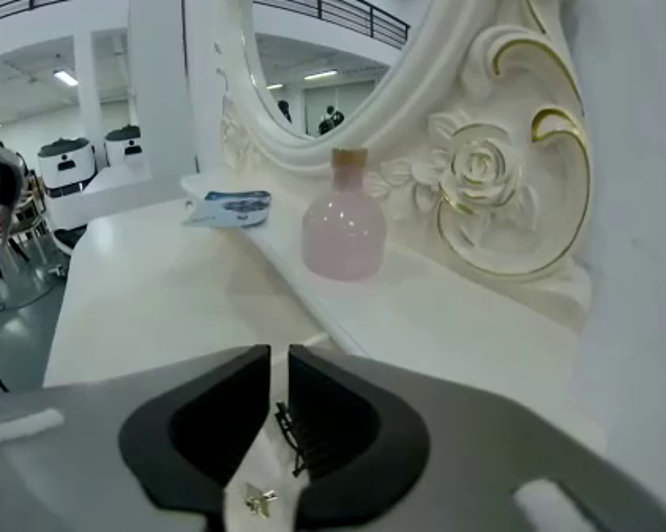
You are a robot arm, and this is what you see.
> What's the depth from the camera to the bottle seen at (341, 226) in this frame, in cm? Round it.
19 cm
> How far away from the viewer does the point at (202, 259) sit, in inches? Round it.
15 in
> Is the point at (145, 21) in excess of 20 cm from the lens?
Yes
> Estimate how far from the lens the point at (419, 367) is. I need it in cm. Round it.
15 cm
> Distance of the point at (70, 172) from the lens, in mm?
1181 mm
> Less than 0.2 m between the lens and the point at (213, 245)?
No
